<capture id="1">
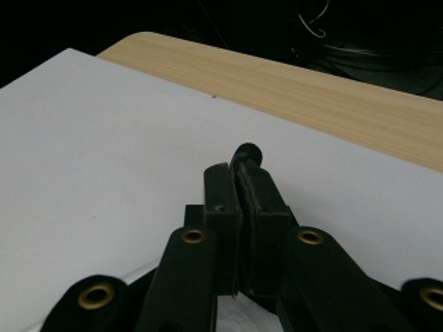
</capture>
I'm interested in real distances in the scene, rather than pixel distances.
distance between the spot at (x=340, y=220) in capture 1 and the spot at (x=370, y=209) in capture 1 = 0.7 inches
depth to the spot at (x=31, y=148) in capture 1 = 8.8 inches
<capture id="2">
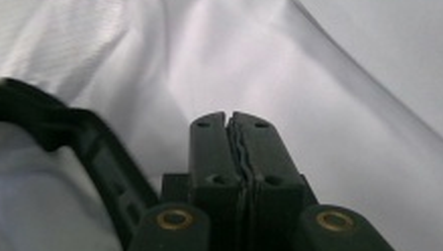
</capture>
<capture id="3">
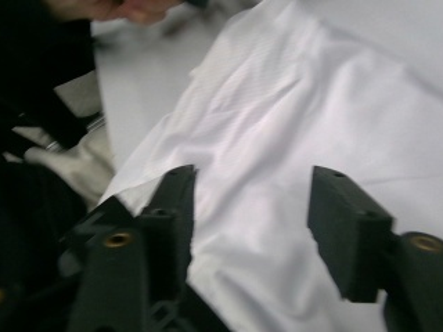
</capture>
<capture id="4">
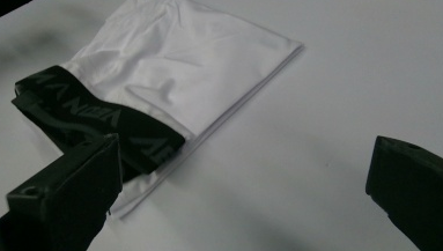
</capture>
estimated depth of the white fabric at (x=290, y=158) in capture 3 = 7.2 inches
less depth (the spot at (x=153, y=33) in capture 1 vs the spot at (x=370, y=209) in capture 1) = the spot at (x=370, y=209) in capture 1
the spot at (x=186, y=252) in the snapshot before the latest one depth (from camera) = 3.4 inches
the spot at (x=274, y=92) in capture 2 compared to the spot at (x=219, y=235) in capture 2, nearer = the spot at (x=219, y=235) in capture 2
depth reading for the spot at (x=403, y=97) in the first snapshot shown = 9.9 inches
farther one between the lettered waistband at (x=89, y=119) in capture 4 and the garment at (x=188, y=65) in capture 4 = the garment
